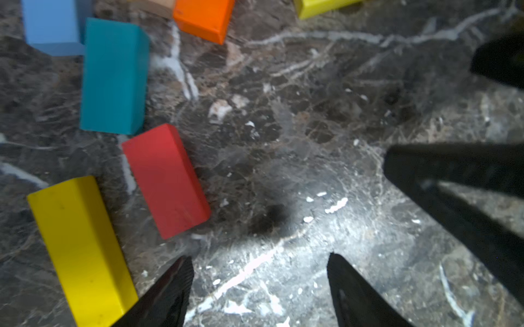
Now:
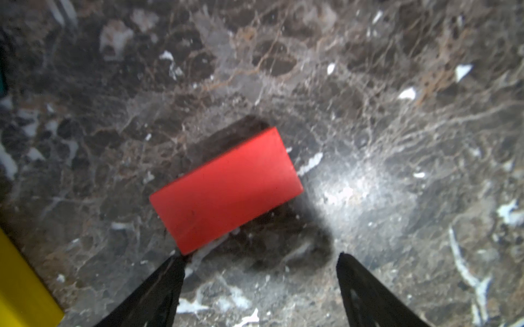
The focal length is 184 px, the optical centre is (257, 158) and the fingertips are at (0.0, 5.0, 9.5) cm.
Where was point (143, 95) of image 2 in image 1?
[231, 146]
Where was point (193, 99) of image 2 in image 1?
[263, 152]
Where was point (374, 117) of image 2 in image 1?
[384, 176]
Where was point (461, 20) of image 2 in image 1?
[442, 120]
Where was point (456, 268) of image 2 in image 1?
[446, 299]
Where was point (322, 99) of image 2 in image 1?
[349, 161]
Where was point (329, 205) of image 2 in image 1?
[350, 237]
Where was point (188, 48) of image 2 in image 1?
[265, 120]
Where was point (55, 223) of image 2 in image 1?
[151, 229]
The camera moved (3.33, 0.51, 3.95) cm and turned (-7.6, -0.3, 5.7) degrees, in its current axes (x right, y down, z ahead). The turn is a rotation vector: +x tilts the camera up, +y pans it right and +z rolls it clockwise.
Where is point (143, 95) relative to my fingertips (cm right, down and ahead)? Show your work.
Match in image 1: (231, 146)
Lens distortion: small
Without the rotation = (231, 146) rotated by (7.6, 0.3, -5.7) degrees = (229, 124)
Disparity in x = 229 - 143 = 86 px
Pixels from centre = 229 - 257 = -28 px
Depth = (focal length * move right - pixels from centre * move ahead) / disparity = (184 * 3.33 - (-28) * 3.95) / 86 = (612.72 - (-110.6)) / 86 = 723.32 / 86 = 8.4 cm
Right of the camera ~ -5.2 cm
Down from the camera ~ -2.7 cm
From the fingertips = (right, down, depth) - fingertips = (-5.2, -2.7, 8.4) - (0.0, 5.0, 9.5) = (-5.2, -7.7, -1.1) cm
Between the fingers? no
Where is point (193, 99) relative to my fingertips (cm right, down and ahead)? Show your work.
Match in image 1: (263, 152)
Lens distortion: small
Without the rotation = (263, 152) rotated by (7.6, 0.3, -5.7) degrees = (262, 127)
Disparity in x = 262 - 193 = 69 px
Pixels from centre = 262 - 257 = 5 px
Depth = (focal length * move right - pixels from centre * move ahead) / disparity = (184 * 3.33 - 5 * 3.95) / 69 = (612.72 - 19.75) / 69 = 592.97 / 69 = 8.6 cm
Right of the camera ~ -3.0 cm
Down from the camera ~ -2.6 cm
From the fingertips = (right, down, depth) - fingertips = (-3.0, -2.6, 8.6) - (0.0, 5.0, 9.5) = (-3.0, -7.6, -0.9) cm
Between the fingers? no
